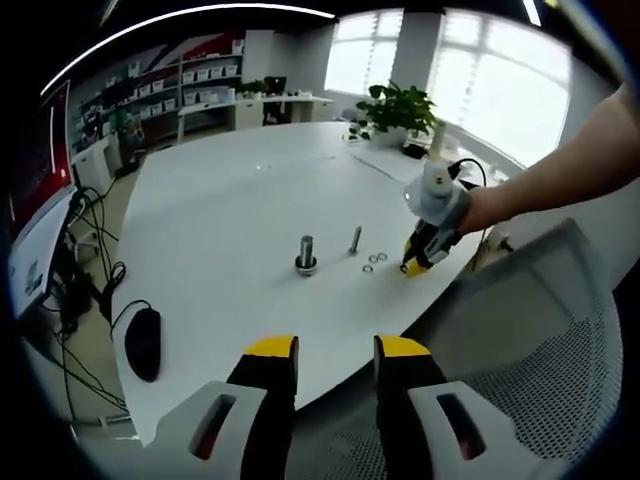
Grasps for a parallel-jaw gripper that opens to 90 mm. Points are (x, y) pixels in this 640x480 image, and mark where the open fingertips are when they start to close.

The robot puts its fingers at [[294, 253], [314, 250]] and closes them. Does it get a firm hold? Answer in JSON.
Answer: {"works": true}

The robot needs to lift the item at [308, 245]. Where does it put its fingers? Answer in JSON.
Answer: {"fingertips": [[288, 260], [323, 249]]}

